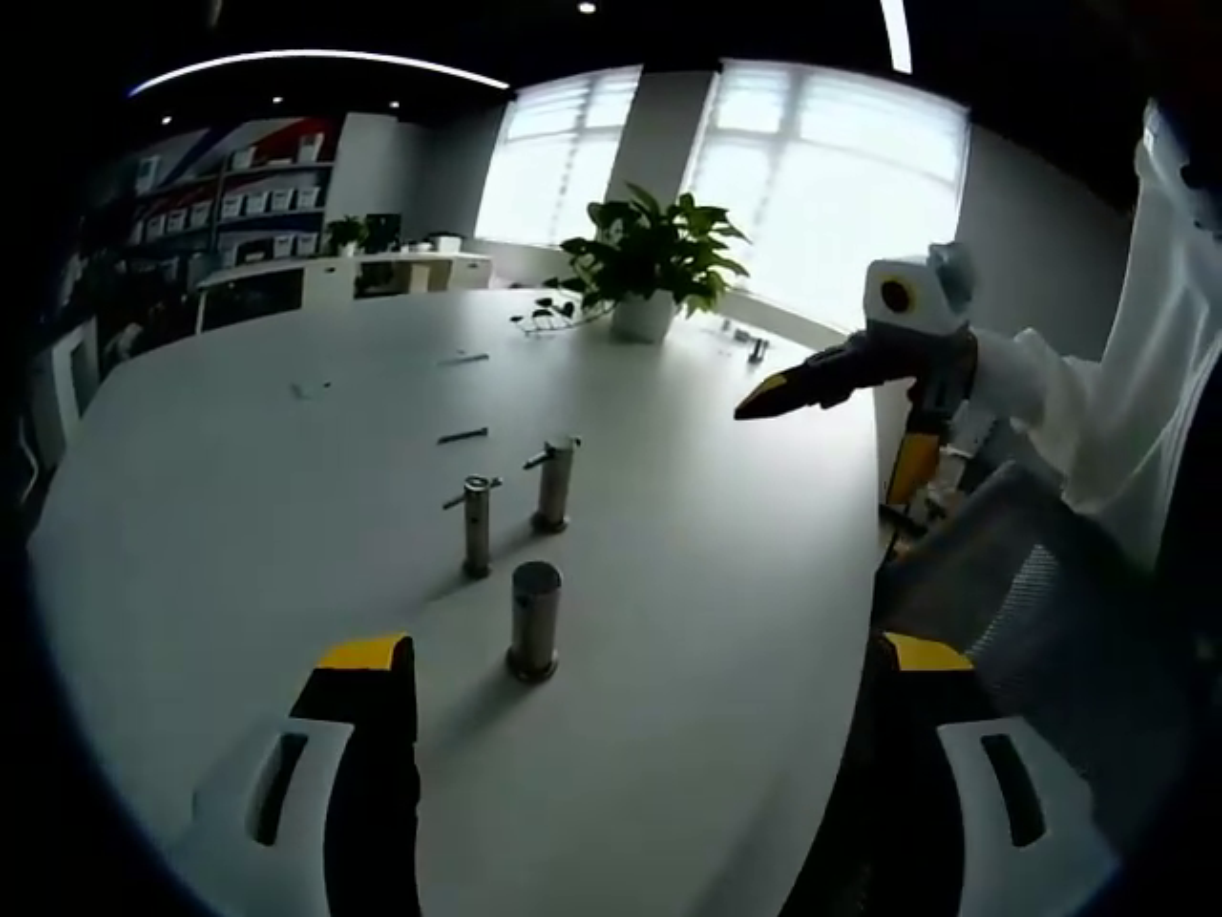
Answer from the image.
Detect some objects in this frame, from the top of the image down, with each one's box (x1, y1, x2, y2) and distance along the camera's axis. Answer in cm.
1. green potted plant: [533, 185, 748, 344]; 76.2 cm
2. green potted plant: [327, 216, 369, 256]; 214.1 cm
3. metal cylinder: [531, 436, 580, 533]; 26.9 cm
4. metal pin: [443, 476, 502, 579]; 19.4 cm
5. metal cylinder: [506, 562, 561, 684]; 16.6 cm

